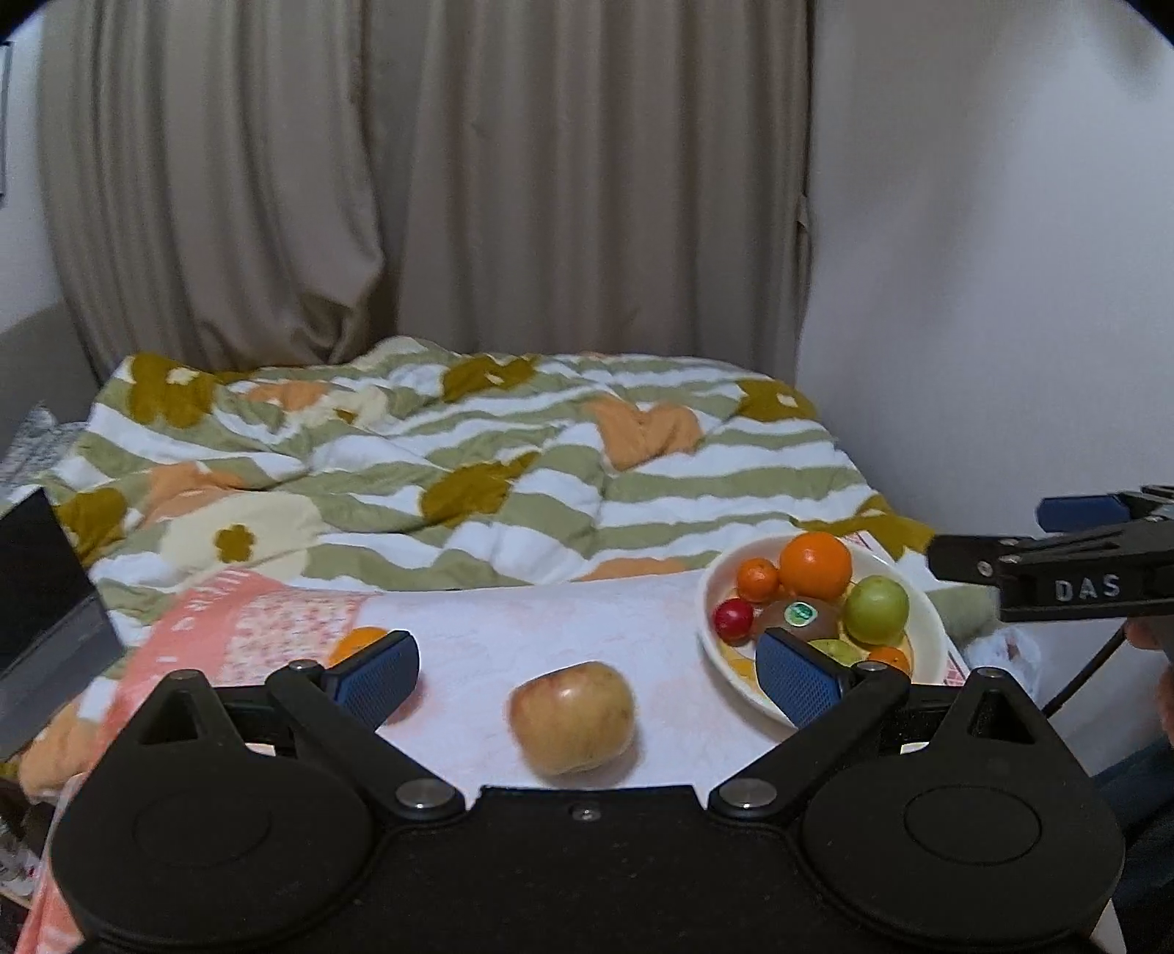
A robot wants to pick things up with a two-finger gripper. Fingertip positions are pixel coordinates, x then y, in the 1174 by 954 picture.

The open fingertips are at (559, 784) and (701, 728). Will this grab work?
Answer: No

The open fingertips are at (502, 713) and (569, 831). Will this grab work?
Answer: No

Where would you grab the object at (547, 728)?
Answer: [[494, 732], [647, 713]]

